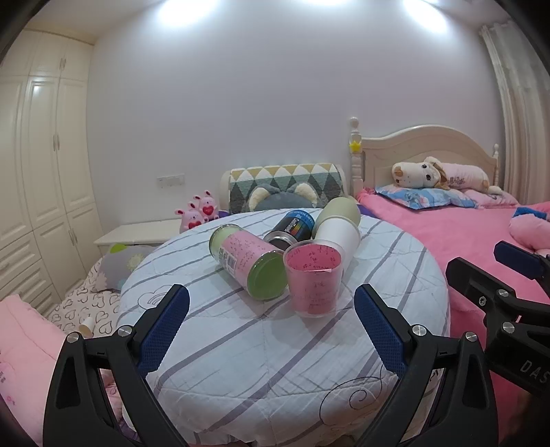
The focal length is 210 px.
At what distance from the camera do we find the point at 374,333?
0.081m

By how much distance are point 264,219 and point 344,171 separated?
3.201 feet

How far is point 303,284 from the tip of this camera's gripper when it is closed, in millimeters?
77

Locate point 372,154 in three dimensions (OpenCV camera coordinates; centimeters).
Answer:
(66.4, -46.8, 122.0)

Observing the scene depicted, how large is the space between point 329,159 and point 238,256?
1.217 m

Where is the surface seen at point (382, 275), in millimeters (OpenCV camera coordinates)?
(155, 69, 260)

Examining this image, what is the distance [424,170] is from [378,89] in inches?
24.53

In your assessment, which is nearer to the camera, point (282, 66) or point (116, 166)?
point (282, 66)

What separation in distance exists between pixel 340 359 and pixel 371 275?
14.5cm

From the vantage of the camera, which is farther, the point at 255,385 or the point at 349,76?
the point at 349,76

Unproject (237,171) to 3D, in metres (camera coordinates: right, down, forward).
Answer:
(-0.205, -0.335, 1.272)

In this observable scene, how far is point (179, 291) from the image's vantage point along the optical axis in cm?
9.9

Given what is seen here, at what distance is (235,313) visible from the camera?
0.229 metres

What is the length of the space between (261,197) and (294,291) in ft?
3.029

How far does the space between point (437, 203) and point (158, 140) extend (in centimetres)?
186.2

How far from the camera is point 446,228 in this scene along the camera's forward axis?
685 millimetres

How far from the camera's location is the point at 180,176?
4.583 ft

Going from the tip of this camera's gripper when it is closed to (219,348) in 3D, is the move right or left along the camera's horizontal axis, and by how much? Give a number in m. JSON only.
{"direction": "left", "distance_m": 0.050}

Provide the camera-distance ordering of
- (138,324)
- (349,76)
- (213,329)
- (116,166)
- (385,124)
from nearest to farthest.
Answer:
(138,324) → (213,329) → (349,76) → (385,124) → (116,166)

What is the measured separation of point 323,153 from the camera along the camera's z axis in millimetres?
1286

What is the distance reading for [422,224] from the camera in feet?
2.507

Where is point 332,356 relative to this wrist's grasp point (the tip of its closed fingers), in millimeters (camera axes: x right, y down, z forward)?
(56, 82, 29)

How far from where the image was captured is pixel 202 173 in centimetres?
138.4

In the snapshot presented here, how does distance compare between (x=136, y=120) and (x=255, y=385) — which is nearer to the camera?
(x=255, y=385)

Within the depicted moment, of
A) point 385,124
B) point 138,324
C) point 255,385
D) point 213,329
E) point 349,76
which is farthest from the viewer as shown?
point 385,124

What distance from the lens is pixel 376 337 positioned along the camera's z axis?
78 mm

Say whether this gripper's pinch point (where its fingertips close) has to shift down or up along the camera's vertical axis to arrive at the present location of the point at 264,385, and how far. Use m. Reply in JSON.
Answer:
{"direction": "down", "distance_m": 0.097}
